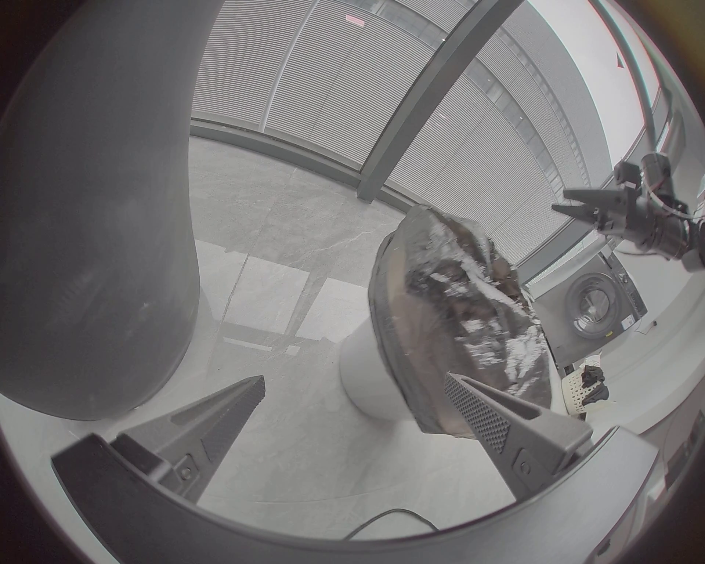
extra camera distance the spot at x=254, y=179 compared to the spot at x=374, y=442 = 0.249m
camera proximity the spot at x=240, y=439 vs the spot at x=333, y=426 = the spot at x=240, y=439
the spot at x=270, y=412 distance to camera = 0.223m
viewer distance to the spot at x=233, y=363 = 0.238m
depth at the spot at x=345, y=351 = 0.314m
